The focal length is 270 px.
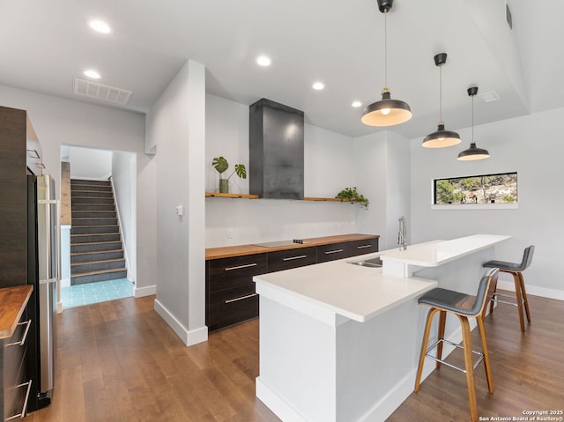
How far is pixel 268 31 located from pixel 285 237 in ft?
9.37

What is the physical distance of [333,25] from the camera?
7.22 feet

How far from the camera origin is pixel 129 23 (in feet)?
7.13

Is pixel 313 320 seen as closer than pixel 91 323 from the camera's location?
Yes

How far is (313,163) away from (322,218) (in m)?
1.01

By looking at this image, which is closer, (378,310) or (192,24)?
(378,310)

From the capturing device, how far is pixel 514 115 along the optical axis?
4234mm

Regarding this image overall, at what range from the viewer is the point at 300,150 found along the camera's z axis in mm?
4078

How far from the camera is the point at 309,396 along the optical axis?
5.08 ft

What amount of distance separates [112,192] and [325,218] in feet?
18.8

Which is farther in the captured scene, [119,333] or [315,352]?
[119,333]

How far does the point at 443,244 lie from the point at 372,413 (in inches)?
71.3

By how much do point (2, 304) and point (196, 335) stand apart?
1.63m

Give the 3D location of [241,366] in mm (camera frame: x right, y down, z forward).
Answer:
(-348, 1324, 2309)

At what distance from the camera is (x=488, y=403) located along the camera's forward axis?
6.11 ft

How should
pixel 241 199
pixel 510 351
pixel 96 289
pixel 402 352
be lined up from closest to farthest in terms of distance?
1. pixel 402 352
2. pixel 510 351
3. pixel 241 199
4. pixel 96 289

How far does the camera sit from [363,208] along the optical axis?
17.6 ft

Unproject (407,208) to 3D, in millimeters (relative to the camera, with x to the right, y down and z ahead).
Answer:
(2534, -53, 5488)

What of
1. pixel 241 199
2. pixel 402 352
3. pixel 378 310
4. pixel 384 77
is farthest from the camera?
pixel 241 199

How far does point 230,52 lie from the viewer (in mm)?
2580

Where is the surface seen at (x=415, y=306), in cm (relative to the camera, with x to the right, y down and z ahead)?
(100, 71, 204)

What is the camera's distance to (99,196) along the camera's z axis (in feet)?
22.9

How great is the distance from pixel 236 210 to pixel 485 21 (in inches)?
126
